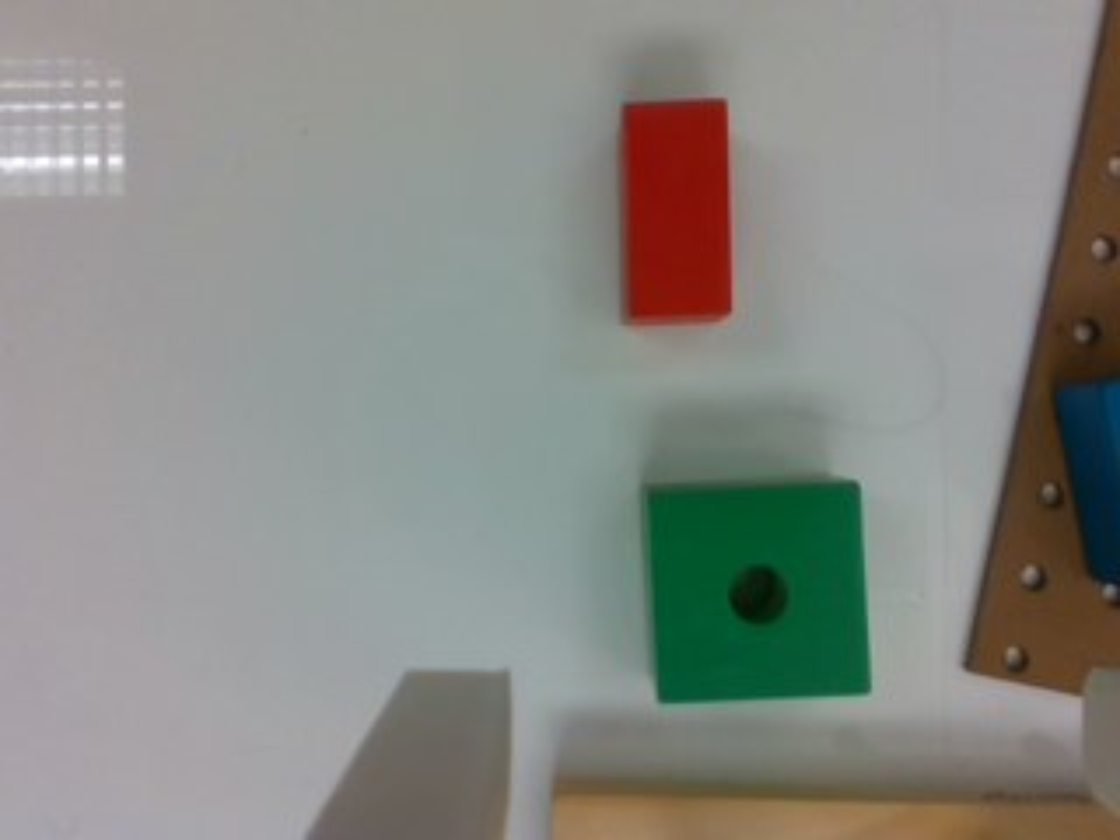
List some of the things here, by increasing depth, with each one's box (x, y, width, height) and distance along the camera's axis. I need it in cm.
1. red rectangular block: [620, 102, 112, 220], 29.9 cm
2. green square block: [644, 480, 228, 224], 31.2 cm
3. brown pegboard: [966, 0, 154, 693], 32.6 cm

